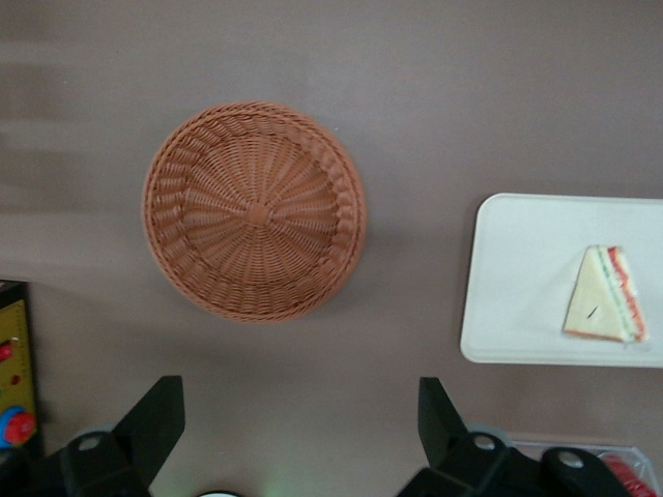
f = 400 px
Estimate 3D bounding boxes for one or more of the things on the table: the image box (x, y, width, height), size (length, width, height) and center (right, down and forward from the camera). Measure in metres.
- brown wicker basket: [143, 101, 224, 221], [0.285, 0.283, 0.059], [-0.100, -0.046, 0.556] m

